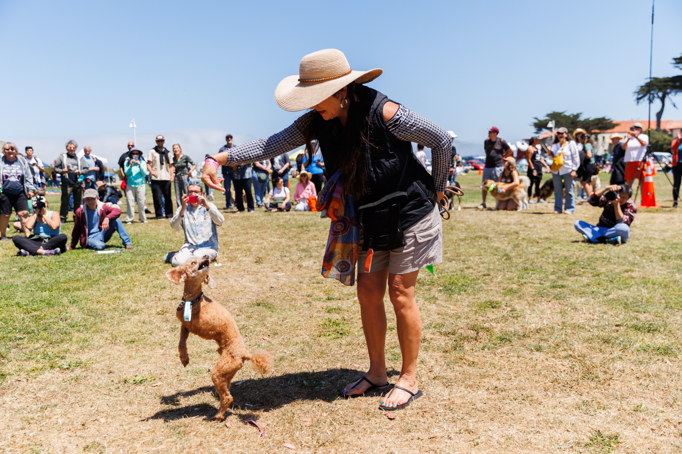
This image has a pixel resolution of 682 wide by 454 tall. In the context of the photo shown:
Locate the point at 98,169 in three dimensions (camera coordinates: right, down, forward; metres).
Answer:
(-5.82, -1.39, 12.22)

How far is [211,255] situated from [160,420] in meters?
1.04

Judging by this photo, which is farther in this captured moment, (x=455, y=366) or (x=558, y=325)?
(x=558, y=325)

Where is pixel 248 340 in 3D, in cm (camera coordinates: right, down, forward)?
(-76, 94, 421)

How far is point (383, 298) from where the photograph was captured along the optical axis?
323cm

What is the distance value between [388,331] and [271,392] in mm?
1455

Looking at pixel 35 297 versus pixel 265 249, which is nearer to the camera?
pixel 35 297

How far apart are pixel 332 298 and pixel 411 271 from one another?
2.53 m

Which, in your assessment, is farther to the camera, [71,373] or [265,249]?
[265,249]

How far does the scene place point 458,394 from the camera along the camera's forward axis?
128 inches

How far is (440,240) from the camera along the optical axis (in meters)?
3.12

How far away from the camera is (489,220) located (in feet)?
36.9

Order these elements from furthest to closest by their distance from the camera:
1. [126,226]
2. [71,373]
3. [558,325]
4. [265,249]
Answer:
[126,226]
[265,249]
[558,325]
[71,373]

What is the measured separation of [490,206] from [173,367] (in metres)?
12.0

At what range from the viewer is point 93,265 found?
23.2ft

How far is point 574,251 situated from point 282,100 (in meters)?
6.23

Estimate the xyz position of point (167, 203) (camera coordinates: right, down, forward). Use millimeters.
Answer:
(-4242, -568, 12469)

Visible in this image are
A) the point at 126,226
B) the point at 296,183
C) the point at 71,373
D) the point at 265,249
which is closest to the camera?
the point at 71,373

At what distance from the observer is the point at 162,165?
11898mm

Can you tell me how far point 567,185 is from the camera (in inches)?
468

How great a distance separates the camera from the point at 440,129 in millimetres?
2910

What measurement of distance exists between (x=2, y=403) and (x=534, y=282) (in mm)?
5180

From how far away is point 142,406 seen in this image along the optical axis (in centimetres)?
313
